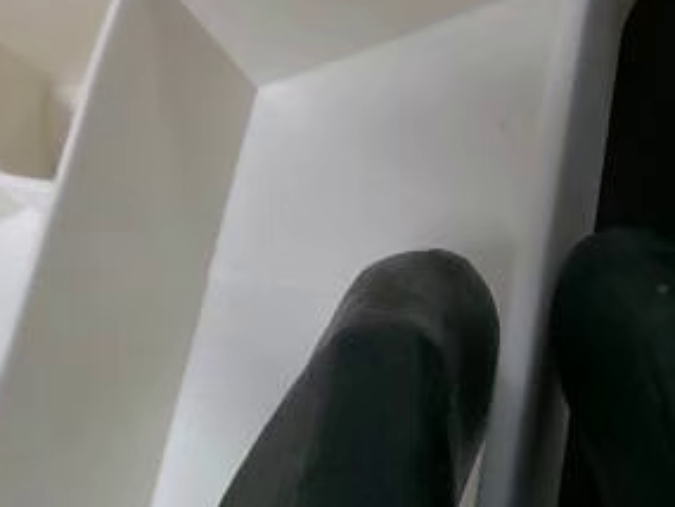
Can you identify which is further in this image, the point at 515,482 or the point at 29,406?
the point at 29,406

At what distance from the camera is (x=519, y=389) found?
8.6cm

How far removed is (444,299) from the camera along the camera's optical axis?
0.084 m

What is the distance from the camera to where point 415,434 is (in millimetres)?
66

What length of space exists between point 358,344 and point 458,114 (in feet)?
0.223

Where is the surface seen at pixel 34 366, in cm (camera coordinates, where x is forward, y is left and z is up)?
(11.8, 3.5, -1.3)

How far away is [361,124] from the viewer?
143 millimetres

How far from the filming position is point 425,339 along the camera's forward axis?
75 mm

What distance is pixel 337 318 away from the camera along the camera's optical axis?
8.1 cm

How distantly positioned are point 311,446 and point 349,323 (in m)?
0.014

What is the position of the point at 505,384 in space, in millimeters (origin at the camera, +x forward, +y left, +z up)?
(86, -15, -12)

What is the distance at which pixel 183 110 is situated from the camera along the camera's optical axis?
143 mm

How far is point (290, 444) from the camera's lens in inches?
2.68

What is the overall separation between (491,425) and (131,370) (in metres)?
0.062

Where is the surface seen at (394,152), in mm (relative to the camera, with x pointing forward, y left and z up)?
(138, -8, 15)

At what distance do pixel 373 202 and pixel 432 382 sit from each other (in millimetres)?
67

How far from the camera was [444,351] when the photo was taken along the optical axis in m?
0.077

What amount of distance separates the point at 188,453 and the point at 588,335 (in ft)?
0.242
